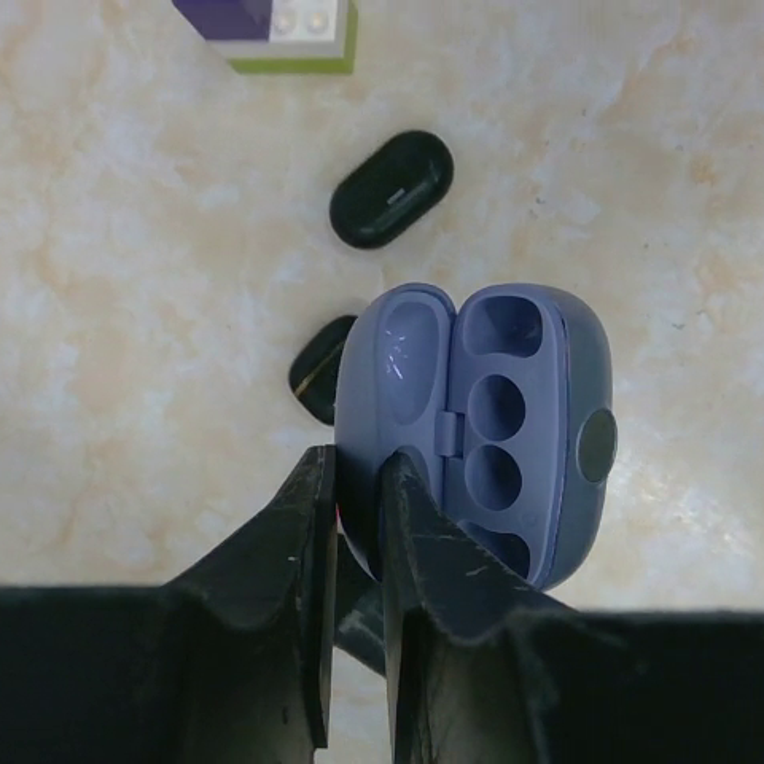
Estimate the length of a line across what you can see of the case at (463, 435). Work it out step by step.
Real size ≈ 5.6 cm
Opposite edges: (336, 434), (614, 437)
Apparent size = √((614 - 336)² + (437 - 434)²) = 278 px
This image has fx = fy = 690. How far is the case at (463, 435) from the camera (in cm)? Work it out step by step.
Depth = focal length × real size / apparent size = 690 × 5.6 / 278 = 13.9 cm
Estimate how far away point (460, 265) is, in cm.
34.4
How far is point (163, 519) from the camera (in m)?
0.385
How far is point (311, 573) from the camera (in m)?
0.088
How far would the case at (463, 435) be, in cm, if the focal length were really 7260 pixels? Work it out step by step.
Depth = focal length × real size / apparent size = 7260 × 5.6 / 278 = 146.2 cm
